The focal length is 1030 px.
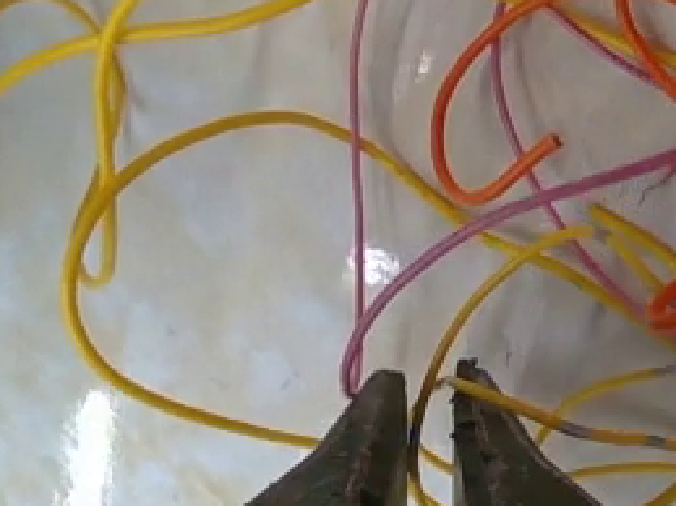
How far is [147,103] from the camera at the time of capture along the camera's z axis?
196 millimetres

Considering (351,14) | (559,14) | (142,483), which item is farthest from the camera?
(142,483)

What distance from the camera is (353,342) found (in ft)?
0.588

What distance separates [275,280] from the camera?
0.187 metres

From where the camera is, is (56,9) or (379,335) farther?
(56,9)

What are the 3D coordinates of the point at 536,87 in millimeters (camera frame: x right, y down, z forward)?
(29, -25, 149)

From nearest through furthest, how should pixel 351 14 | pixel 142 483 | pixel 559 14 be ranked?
pixel 559 14, pixel 351 14, pixel 142 483

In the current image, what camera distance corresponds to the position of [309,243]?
181 mm

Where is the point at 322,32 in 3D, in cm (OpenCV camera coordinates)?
(-0.2, -3.6, 17.0)

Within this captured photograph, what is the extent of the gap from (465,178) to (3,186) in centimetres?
11.2

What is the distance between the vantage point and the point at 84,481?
0.761 feet

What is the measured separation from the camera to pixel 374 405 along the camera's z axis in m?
0.124

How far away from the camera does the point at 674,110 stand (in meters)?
0.138

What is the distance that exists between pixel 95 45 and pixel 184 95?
0.077 feet

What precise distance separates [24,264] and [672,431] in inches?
5.62

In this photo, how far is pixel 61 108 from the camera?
0.210m

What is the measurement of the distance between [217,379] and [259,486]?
2.2 centimetres

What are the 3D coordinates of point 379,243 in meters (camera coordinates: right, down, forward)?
(0.007, -0.002, 0.172)

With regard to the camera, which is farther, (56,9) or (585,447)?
(56,9)

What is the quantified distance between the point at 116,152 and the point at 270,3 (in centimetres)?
4.8

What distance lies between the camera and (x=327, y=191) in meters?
0.176

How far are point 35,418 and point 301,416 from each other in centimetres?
7.7
